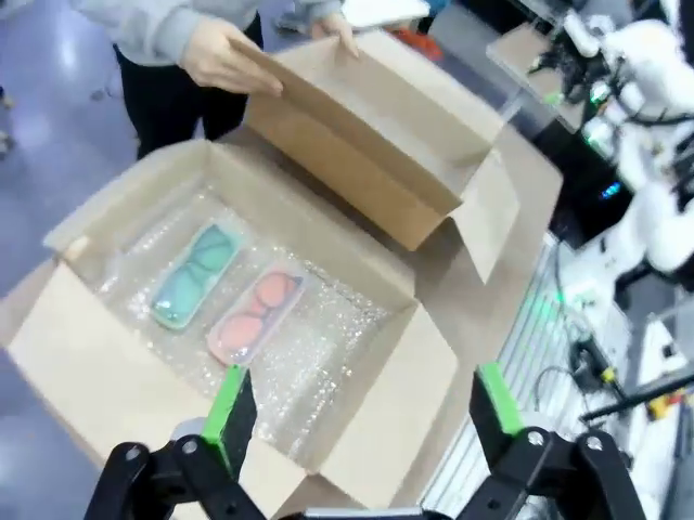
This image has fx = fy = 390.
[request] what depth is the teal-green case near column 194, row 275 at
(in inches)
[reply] Roughly 19.6 in.
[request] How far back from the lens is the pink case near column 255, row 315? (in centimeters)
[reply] The pink case near column 255, row 315 sits about 51.3 cm away.
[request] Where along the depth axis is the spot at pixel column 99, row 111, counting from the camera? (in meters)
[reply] Looks like 1.564 m.
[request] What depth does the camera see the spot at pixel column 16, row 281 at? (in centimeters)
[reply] That's 112.2 cm.
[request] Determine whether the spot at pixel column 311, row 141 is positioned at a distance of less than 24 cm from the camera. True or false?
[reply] False.
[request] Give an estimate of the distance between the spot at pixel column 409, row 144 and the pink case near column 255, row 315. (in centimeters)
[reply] I get 45.0 cm.
